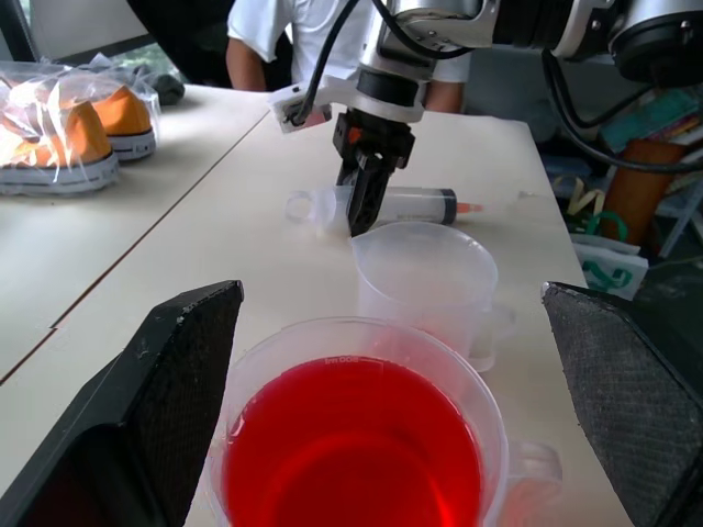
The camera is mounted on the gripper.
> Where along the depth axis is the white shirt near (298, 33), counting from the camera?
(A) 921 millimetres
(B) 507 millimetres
A
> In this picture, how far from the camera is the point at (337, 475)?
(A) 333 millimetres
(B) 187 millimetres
B
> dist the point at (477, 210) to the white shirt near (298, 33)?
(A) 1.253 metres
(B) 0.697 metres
B
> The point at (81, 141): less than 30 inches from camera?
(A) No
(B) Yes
B
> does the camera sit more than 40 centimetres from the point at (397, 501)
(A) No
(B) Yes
A
